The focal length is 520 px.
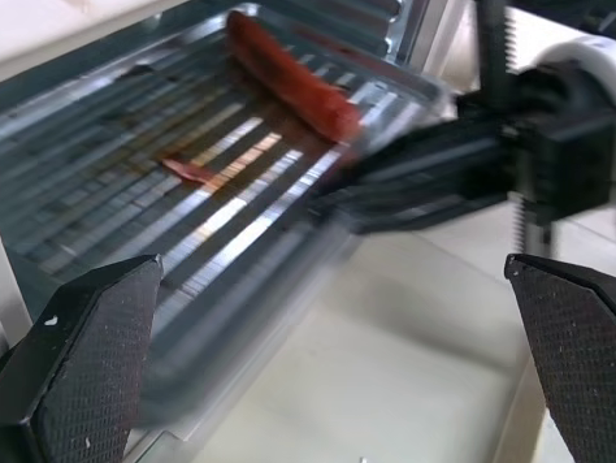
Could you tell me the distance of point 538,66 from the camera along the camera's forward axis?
0.608 ft

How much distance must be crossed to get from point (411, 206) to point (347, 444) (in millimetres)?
101

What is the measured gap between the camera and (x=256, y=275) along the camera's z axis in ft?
0.610

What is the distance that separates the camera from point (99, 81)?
0.811ft

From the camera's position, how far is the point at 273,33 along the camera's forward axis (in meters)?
0.297

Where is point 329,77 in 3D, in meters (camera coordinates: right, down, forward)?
(0.011, -0.082, 0.272)

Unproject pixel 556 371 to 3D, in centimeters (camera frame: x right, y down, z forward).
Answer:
(4.2, 2.4, 8.8)

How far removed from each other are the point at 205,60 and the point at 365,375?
7.07 inches

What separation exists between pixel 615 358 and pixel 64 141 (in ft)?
0.709

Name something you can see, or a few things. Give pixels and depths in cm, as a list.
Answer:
- sausage tray [221,189]: 21.3 cm

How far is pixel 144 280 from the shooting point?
9.3cm

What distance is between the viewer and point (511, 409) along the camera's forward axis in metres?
0.235

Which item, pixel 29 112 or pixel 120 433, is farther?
pixel 29 112

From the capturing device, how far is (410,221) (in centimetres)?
19.2

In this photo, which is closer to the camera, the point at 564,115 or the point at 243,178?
the point at 564,115

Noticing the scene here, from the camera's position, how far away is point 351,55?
283mm

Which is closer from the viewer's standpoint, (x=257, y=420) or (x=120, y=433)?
(x=120, y=433)

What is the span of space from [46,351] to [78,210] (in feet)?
0.470
